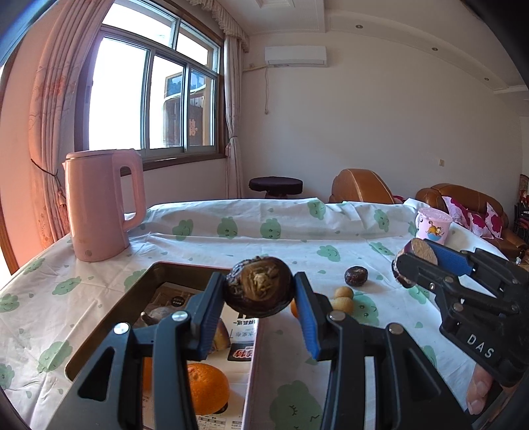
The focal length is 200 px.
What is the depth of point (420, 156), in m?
1.897
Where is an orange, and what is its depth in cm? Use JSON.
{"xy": [207, 387], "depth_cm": 10.7}
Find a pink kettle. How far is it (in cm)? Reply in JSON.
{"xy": [102, 205], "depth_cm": 30.0}
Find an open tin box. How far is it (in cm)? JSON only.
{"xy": [185, 266], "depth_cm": 24.3}
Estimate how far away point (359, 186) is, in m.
1.281
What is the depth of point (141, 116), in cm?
113.5
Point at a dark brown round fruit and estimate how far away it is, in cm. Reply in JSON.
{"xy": [261, 298], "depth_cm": 10.0}
